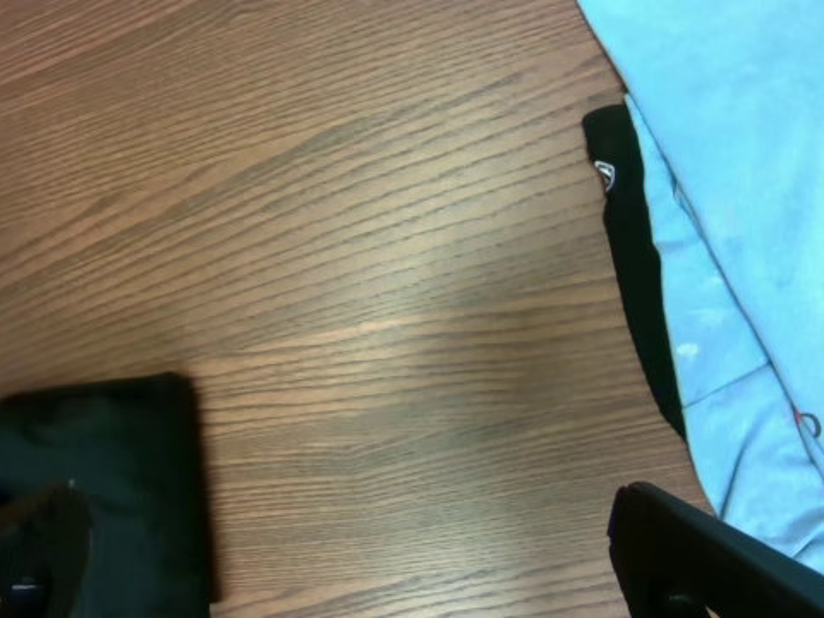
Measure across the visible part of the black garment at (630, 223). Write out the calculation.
Actual span: about 17.7 cm
Edges: (605, 109), (676, 431)
Span in the image = sqrt((676 - 605)^2 + (431 - 109)^2) = 330 px
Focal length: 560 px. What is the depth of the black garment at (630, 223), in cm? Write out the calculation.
Distance = focal length * actual span / span in the image = 560 * 17.7 / 330 = 30.0 cm
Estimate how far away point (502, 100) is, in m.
0.308
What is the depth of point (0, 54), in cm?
37.5
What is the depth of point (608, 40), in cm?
28.9
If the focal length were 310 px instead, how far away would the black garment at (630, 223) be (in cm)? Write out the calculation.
Distance = focal length * actual span / span in the image = 310 * 17.7 / 330 = 16.6 cm
